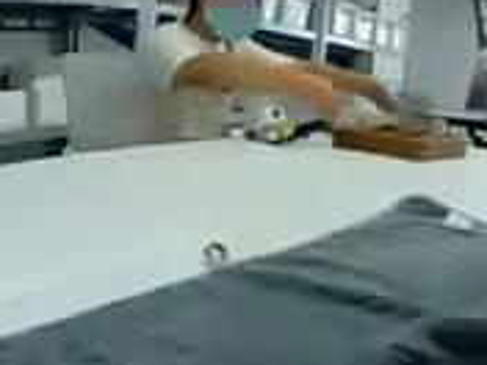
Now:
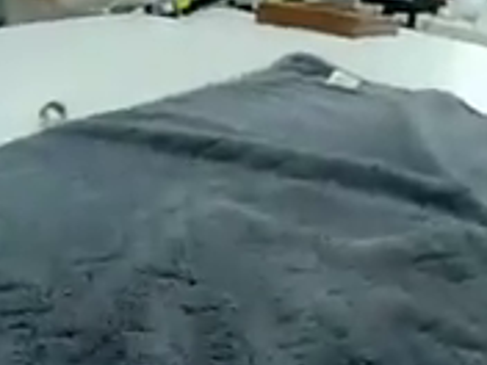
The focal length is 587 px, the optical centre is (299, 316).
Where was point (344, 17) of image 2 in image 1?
[436, 146]
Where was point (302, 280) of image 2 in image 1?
out of view
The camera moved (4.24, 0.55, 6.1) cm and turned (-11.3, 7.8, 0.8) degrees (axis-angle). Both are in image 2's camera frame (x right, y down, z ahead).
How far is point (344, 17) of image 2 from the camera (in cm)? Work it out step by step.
Match in image 1: (436, 146)
Lens distortion: too large to triangulate
Estimated depth ≈ 120.2 cm
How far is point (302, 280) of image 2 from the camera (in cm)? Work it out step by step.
Match in image 1: out of view, so can't triangulate
Estimated depth ≈ 22.7 cm
